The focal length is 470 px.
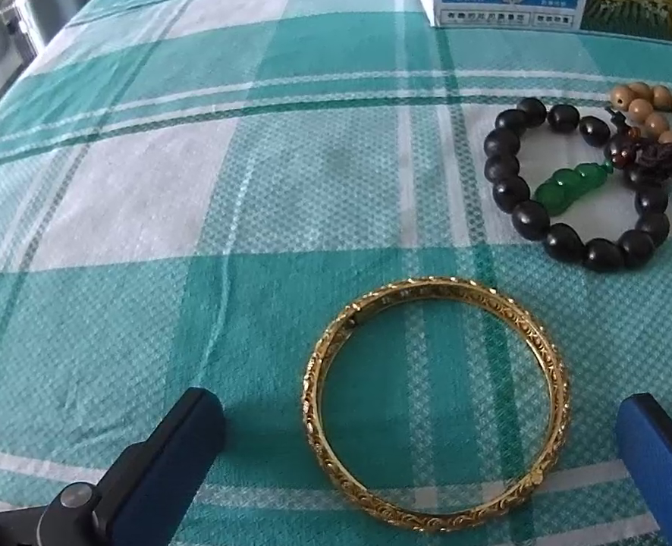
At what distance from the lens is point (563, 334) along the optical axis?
0.118 metres

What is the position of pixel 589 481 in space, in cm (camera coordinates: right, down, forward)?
(6.0, 5.2, 9.4)

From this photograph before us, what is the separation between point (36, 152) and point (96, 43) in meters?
0.123

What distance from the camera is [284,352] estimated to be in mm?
127

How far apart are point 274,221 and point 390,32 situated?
0.140 metres

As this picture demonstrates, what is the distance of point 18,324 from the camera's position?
144 millimetres

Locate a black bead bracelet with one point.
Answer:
[564,186]

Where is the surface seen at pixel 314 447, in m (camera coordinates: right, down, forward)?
(-0.006, 0.041, 0.106)

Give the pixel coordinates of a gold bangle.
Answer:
(435, 406)

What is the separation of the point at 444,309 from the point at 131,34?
28.8 centimetres

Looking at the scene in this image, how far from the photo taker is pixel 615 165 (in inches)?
5.68

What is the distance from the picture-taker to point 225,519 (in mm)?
102

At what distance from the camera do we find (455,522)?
0.296ft

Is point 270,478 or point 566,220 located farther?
point 566,220

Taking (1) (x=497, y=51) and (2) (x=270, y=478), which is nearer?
(2) (x=270, y=478)

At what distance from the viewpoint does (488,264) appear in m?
0.135

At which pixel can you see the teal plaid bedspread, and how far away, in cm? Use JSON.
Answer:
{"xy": [196, 186], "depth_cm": 17.0}

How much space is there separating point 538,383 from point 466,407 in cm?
2.1

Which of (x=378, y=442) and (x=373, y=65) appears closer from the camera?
(x=378, y=442)

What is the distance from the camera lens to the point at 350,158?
16.9 centimetres
